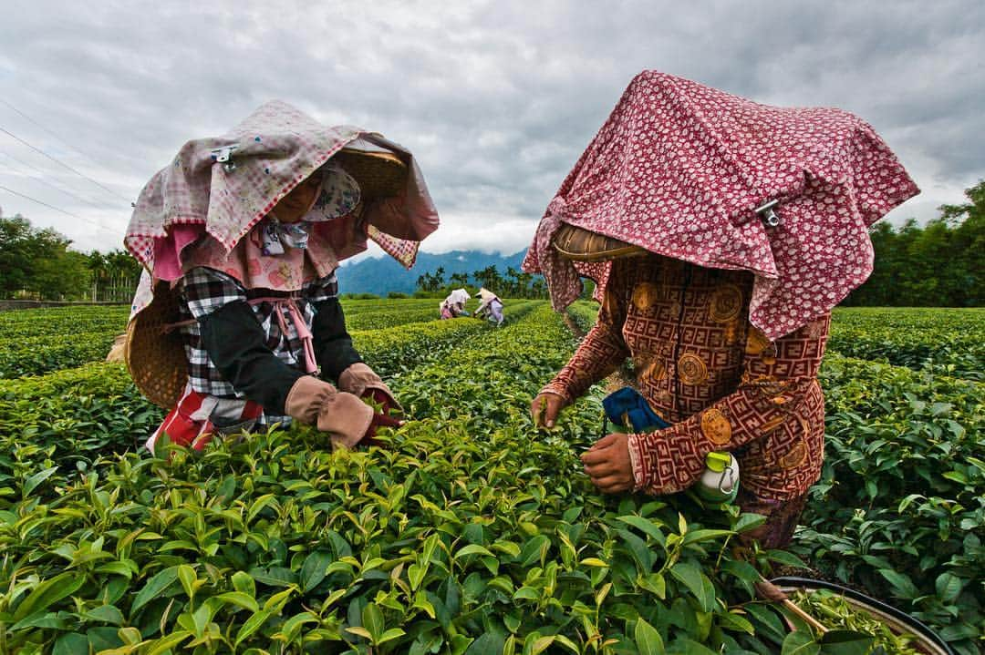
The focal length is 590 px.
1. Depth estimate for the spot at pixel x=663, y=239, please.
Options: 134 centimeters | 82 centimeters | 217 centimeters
82 centimeters
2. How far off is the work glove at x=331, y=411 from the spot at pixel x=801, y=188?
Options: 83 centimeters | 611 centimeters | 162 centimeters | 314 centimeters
83 centimeters
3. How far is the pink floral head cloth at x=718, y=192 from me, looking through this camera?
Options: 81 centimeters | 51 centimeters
81 centimeters
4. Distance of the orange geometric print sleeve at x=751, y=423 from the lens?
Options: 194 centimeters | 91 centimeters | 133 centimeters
91 centimeters
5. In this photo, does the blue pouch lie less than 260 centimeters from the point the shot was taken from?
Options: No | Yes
Yes
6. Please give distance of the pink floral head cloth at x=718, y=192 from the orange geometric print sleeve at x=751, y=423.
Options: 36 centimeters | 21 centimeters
36 centimeters
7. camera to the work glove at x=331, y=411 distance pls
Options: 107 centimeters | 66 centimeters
107 centimeters
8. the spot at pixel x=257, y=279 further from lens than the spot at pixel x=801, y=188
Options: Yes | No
Yes
